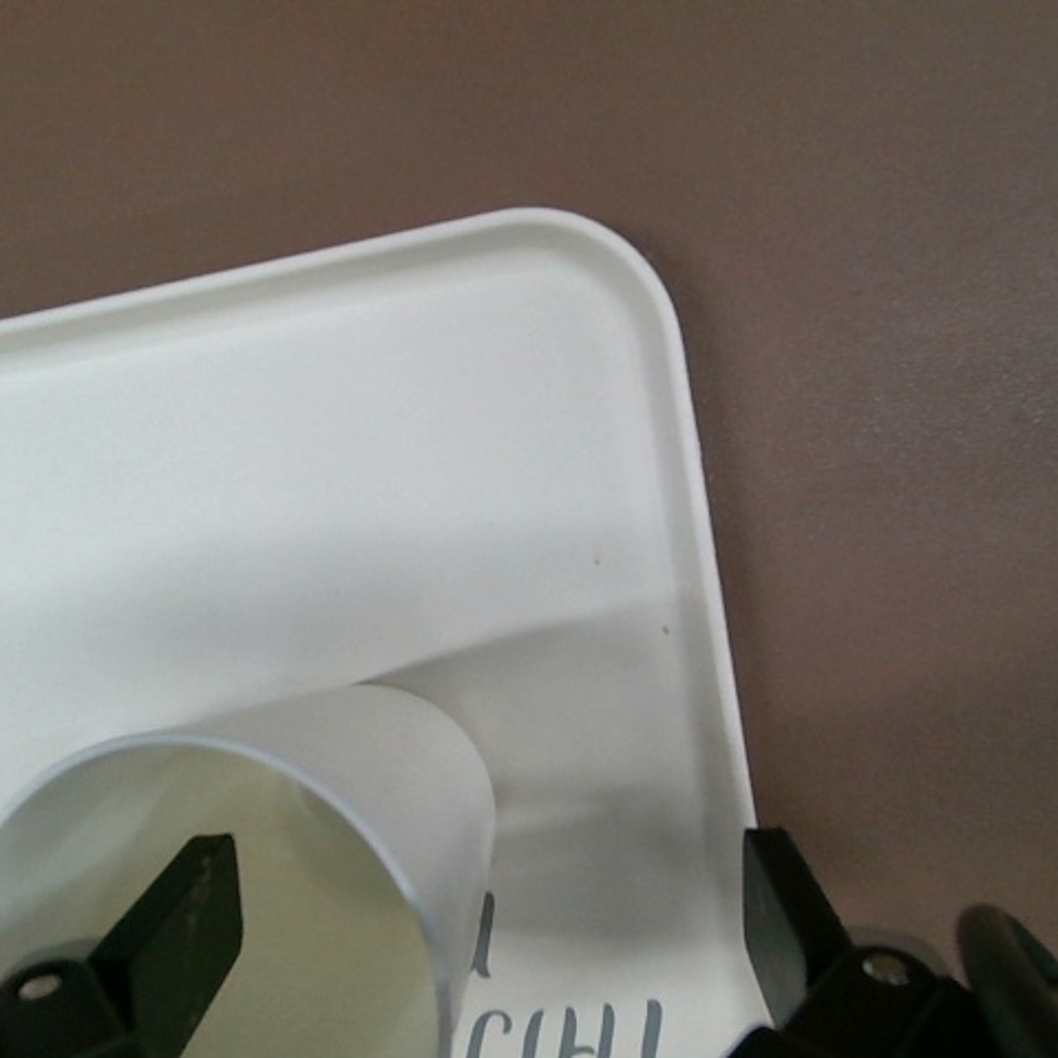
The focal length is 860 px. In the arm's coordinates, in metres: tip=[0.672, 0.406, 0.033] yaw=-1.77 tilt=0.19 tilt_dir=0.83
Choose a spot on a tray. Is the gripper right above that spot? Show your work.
Tray: at (396, 462)
Spot straight below the gripper: (490, 844)
Gap right in the image ~ -0.028 m
Gap up in the image ~ 0.076 m
Image right, in the arm's axes = (cos(yaw), sin(yaw)) = (cos(-1.77), sin(-1.77)) = (-0.198, -0.980)
Image up, in the arm's axes = (-sin(yaw), cos(yaw)) = (0.980, -0.198)
Move = gap right * image right + gap up * image up = -0.028 * (-0.198, -0.980) + 0.076 * (0.980, -0.198) = (0.080, 0.012) m
Target = tip + move = (0.672, 0.406) + (0.080, 0.012) = (0.752, 0.418) m
Distance to move = sqrt(0.080**2 + 0.012**2) = 0.081 m
Lined up (within 0.02 m)? 0.081 >= 0.02, so no
